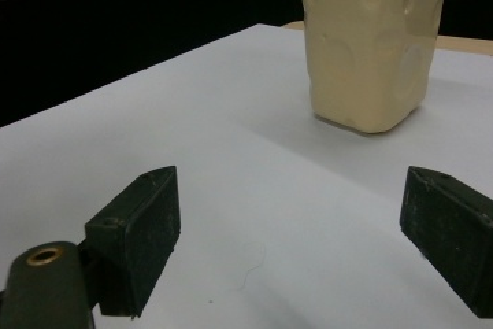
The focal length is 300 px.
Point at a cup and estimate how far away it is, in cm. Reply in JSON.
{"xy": [367, 62], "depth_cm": 20.3}
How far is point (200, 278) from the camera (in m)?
0.171
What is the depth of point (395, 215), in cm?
18.1
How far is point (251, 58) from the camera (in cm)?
44.2
